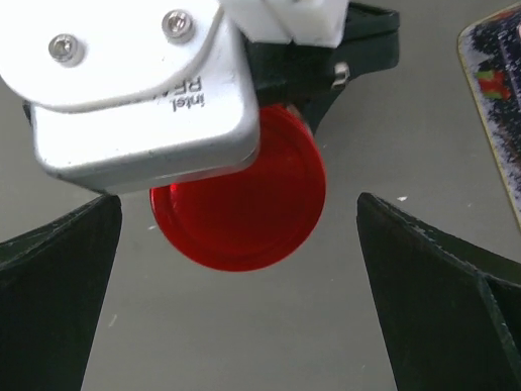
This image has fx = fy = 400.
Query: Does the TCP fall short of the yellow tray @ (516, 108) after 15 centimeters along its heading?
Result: no
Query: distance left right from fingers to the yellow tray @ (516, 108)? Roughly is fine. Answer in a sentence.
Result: The sideways correction needed to align the end effector with the yellow tray @ (516, 108) is 16 centimeters right.
